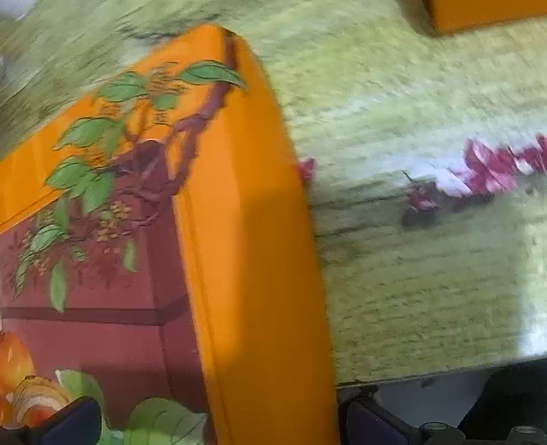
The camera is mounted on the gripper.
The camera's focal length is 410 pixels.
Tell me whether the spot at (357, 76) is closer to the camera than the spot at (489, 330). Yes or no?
No
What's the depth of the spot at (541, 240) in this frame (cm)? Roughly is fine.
15 centimetres
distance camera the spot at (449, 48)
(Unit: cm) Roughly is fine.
17 centimetres
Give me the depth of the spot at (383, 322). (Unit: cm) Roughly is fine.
17 centimetres
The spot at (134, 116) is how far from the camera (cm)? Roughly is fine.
16 centimetres
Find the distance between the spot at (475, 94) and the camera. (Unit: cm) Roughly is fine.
17 centimetres
